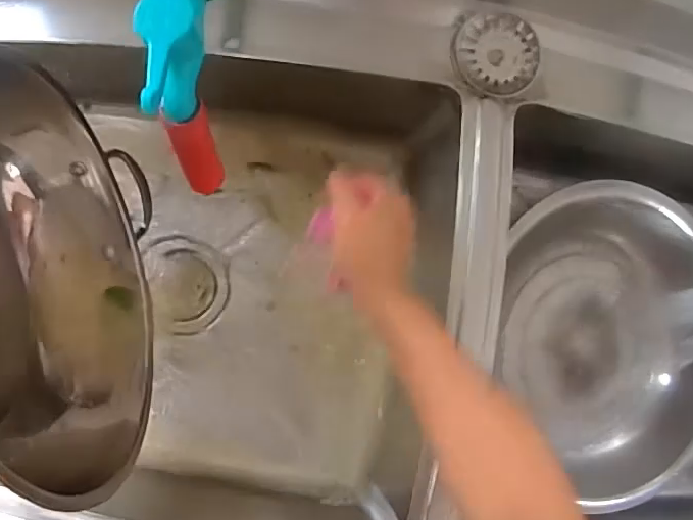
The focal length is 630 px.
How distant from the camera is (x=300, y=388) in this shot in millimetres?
688

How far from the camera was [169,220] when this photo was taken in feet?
2.24

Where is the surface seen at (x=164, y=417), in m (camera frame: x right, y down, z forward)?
(-0.204, 0.183, 0.683)

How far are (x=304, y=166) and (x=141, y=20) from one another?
17.45 inches

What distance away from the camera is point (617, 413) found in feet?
2.39

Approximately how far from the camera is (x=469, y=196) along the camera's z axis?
533 millimetres

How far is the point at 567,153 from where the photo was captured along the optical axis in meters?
0.71

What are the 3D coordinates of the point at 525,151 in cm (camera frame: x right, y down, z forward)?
(21.9, -12.6, 72.2)

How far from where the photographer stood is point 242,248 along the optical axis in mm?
696

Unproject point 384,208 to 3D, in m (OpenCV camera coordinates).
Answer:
(0.028, -0.037, 0.460)

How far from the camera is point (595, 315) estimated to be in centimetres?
74.3

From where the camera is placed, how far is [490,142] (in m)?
0.54

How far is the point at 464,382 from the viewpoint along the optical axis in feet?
1.35
